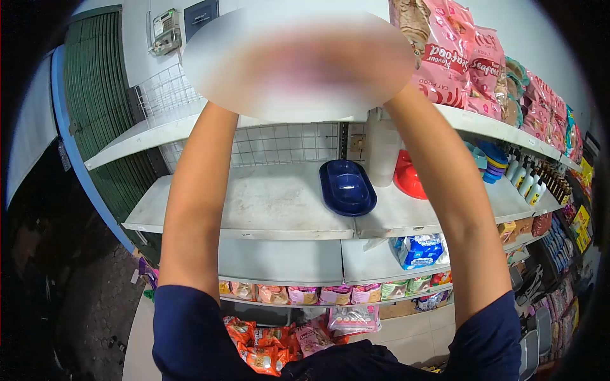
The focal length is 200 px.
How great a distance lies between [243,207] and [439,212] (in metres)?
0.491

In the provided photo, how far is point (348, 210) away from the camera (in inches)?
19.85

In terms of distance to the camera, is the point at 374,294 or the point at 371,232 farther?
the point at 374,294

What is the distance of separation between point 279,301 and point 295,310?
50.7cm

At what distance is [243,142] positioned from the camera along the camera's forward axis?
0.742 meters

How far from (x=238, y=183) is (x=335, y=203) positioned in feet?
1.128

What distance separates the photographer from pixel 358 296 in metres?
0.811

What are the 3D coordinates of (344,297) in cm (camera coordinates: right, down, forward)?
(17.3, 45.4, 82.2)

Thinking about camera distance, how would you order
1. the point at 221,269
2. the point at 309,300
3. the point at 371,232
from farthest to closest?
the point at 309,300
the point at 221,269
the point at 371,232

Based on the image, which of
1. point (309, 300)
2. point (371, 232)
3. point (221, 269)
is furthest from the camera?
point (309, 300)

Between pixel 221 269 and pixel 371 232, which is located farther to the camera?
pixel 221 269

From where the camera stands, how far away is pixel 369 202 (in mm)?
509

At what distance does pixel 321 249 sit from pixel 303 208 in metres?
0.297

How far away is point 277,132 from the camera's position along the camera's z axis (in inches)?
27.75

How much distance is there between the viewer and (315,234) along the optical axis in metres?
0.458

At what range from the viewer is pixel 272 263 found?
0.708 metres

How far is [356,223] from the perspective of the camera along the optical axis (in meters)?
0.484

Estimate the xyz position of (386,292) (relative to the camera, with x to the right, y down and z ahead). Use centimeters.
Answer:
(38.2, 44.2, 81.5)

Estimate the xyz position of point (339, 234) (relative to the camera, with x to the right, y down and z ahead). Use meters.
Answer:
(0.075, 0.080, 0.450)

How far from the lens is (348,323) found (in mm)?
1056

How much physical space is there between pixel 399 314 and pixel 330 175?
1.283m

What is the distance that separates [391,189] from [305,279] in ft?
1.413

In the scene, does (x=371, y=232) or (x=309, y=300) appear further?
(x=309, y=300)
